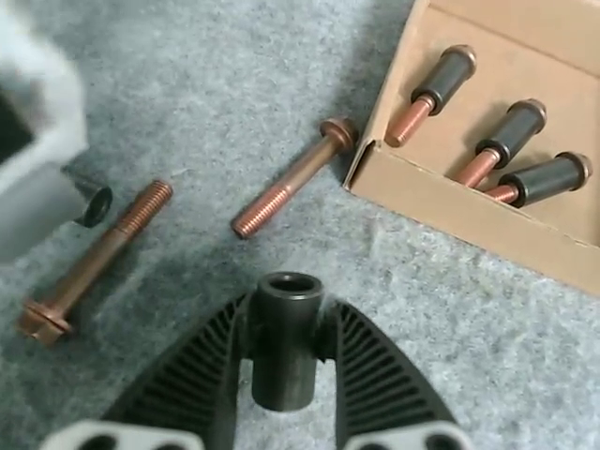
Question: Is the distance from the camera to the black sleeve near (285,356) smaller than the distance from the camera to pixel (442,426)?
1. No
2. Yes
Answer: 1.

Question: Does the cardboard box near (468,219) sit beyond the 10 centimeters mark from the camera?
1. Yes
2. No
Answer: 1.

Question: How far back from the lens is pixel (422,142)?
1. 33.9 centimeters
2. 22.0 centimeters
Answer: 2.

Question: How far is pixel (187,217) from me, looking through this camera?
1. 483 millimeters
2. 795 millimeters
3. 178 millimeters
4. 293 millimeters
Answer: 3.

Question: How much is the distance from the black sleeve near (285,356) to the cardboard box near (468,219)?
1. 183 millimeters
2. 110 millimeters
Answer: 2.

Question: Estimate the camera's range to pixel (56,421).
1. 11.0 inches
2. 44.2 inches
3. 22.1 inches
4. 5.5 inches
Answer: 4.

